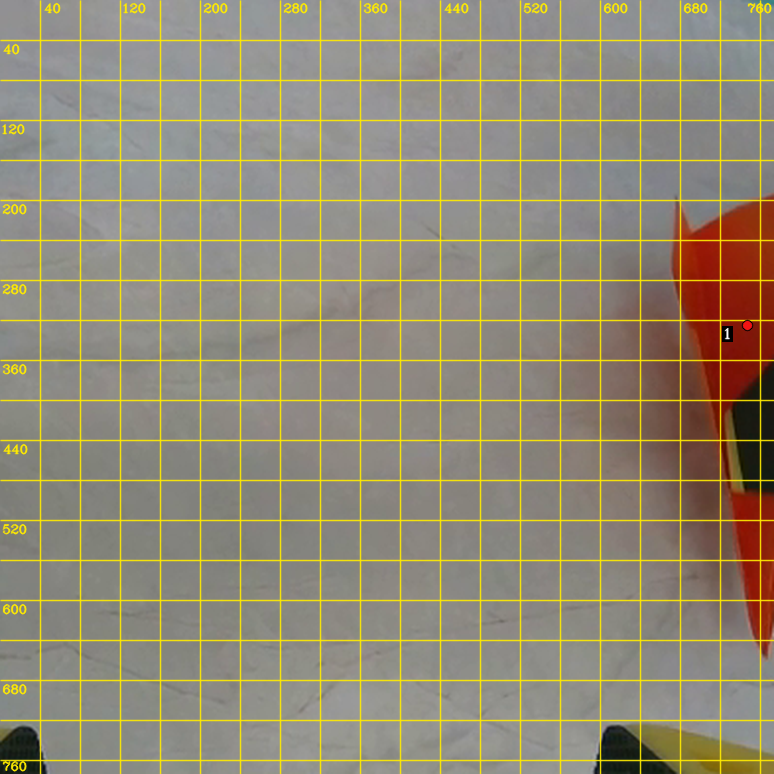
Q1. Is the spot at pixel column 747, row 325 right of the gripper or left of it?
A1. right

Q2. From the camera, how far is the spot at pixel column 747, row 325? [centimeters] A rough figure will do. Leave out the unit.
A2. 34

